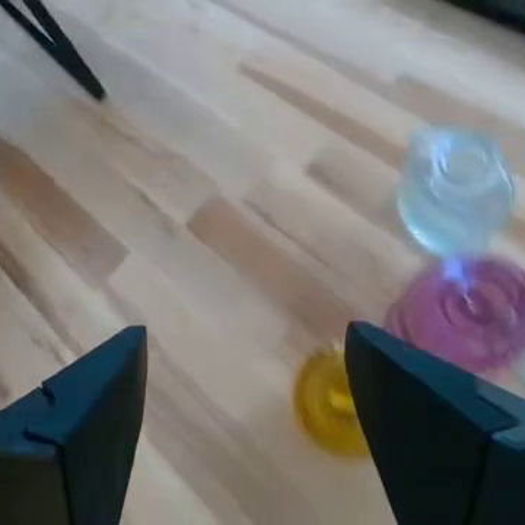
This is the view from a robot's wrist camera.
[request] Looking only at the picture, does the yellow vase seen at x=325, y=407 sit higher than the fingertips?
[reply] No.
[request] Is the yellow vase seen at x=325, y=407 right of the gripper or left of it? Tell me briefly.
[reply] Going by the photo, right.
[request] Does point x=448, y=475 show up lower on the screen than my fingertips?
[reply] Yes.
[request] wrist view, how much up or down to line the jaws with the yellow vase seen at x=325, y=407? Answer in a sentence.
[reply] Offset is 13.3 centimetres down.
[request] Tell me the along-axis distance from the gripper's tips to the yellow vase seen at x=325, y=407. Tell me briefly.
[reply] Still 14.9 centimetres.
